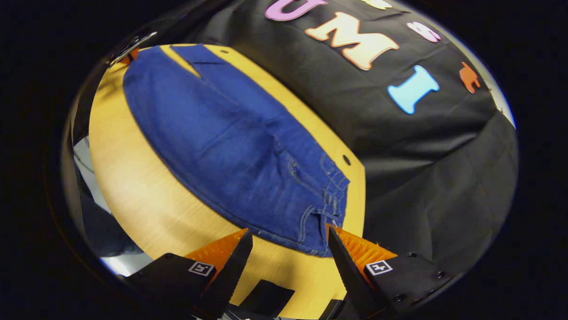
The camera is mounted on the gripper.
waist in view ... Yes.
jeans (x, y) ... <224, 142>
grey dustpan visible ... No.
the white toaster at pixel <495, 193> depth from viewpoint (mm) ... No white toaster visible.
closer to viewer pixel <192, 178> vs pixel <212, 252> ... pixel <212, 252>
